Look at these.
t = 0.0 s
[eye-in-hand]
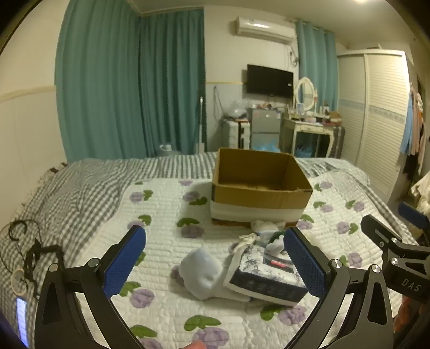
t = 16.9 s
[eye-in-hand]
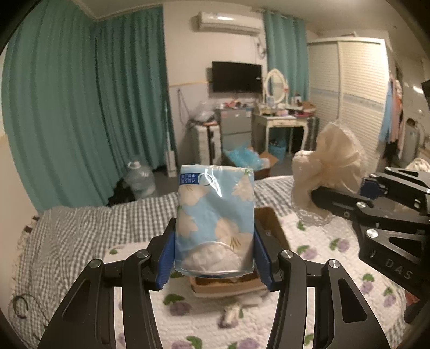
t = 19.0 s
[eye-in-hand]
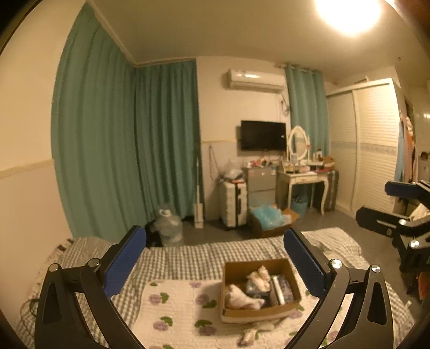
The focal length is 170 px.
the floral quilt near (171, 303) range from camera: 41.2 cm
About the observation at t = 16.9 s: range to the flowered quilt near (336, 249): 35.3 cm
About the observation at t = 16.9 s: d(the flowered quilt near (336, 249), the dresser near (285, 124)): 195.5 cm
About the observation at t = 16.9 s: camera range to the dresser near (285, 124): 195.9 cm
